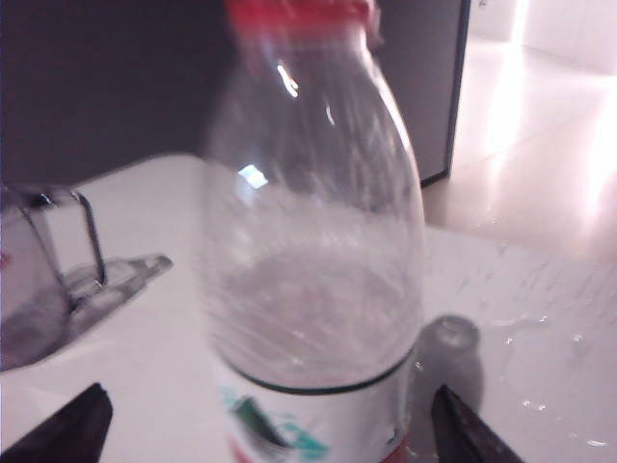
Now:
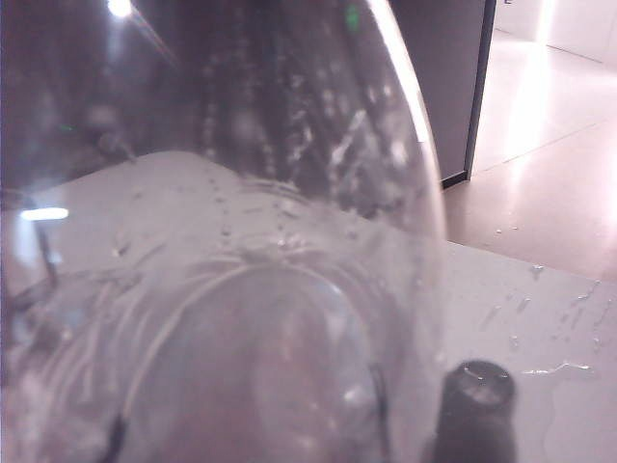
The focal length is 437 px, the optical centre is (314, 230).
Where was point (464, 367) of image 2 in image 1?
[442, 321]
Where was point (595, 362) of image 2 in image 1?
[547, 315]
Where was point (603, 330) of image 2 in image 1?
[554, 291]
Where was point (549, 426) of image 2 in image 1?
[509, 361]
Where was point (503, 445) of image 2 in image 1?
[473, 375]
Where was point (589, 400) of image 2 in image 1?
[541, 342]
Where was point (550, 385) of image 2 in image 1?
[511, 332]
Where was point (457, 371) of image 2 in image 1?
[436, 324]
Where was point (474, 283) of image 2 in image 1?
[451, 258]
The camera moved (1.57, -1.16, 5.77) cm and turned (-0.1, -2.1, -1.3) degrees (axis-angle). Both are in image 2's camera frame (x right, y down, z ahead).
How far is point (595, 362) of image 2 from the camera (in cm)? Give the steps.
Same point in image 1: (547, 315)
Lens distortion: small
With the camera's turn undone = (547, 315) rotated by (0.1, 2.1, 1.3) degrees = (566, 321)
Shift in y = 321 - 362 = -41 px
Pixels from centre = 321 - 230 = 91 px
Depth = (focal length * move down - pixels from centre * move ahead) / shift = (437 * (-1.16) - 91 * 5.77) / (-41) = (-506.92 - 525.07) / (-41) = -1031.99 / (-41) = 25.2 cm
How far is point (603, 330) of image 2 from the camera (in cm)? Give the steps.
Same point in image 1: (554, 291)
Lens distortion: small
With the camera's turn undone = (554, 291) rotated by (0.1, 2.1, 1.3) degrees = (574, 297)
Shift in y = 297 - 330 = -33 px
Pixels from centre = 297 - 230 = 67 px
Depth = (focal length * move down - pixels from centre * move ahead) / shift = (437 * (-1.16) - 67 * 5.77) / (-33) = (-506.92 - 386.59) / (-33) = -893.51 / (-33) = 27.1 cm
